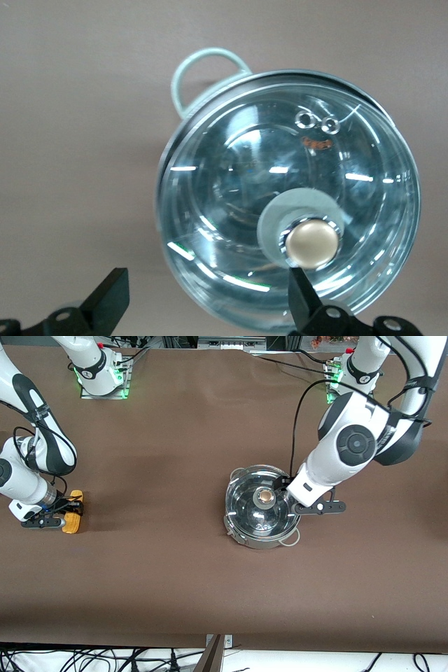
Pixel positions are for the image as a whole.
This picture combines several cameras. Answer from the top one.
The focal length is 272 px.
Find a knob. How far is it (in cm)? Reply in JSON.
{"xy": [313, 241], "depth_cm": 19.1}
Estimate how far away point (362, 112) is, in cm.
24.2
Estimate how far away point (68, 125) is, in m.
0.35
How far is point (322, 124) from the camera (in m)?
0.26
